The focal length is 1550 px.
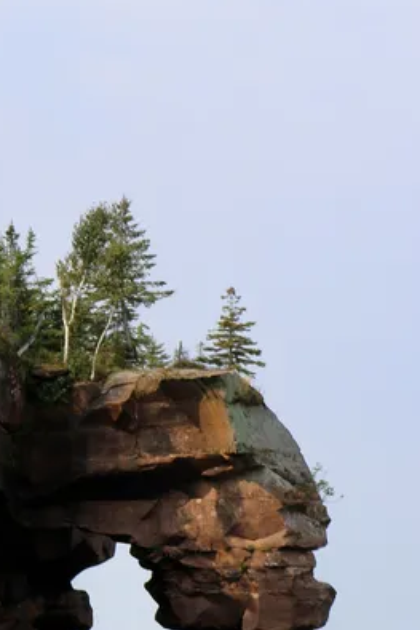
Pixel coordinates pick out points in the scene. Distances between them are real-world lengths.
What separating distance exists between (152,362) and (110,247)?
4.97 m

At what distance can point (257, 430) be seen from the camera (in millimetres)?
44756

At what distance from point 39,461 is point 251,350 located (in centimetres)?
1971

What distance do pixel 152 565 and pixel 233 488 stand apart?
3568mm

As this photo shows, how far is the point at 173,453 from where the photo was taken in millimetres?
43633

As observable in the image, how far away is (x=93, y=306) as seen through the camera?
54.6 m

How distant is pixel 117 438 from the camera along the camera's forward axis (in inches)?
1743

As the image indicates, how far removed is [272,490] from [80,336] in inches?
505

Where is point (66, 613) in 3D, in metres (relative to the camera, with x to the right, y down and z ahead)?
(-4.45, 9.23, 47.58)

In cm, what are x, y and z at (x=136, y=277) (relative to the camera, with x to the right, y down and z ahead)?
(-276, -140, 5833)

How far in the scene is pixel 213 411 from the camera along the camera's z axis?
43954 millimetres

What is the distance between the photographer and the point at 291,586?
140 ft

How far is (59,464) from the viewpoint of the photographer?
44456mm

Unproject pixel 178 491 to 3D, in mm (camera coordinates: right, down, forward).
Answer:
(-920, 5093, 44579)

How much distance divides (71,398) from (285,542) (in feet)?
24.5

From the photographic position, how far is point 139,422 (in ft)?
145

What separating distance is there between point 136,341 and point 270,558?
49.2ft

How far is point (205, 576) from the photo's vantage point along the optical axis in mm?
43368
